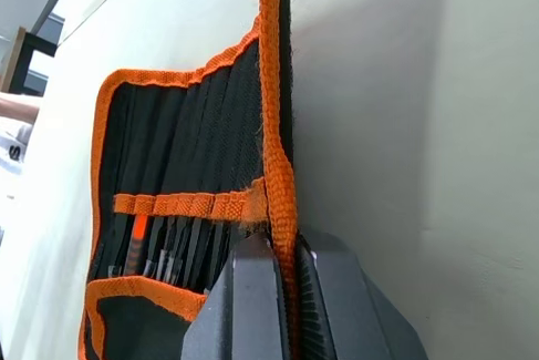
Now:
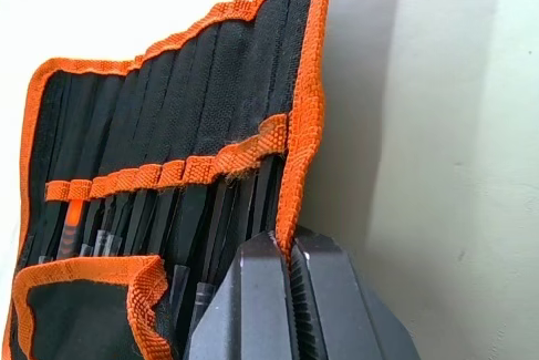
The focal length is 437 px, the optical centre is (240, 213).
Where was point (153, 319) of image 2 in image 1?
hidden
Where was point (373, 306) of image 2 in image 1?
on the gripper
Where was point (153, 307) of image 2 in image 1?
hidden
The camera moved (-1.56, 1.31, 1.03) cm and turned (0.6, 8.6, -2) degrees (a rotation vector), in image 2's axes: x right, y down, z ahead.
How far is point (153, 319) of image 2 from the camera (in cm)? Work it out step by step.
In image 1: hidden, so can't triangulate
Depth ≈ 12.5 cm
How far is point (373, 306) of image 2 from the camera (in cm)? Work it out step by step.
In image 1: it moves with the camera, so can't triangulate
Depth ≈ 6.9 cm
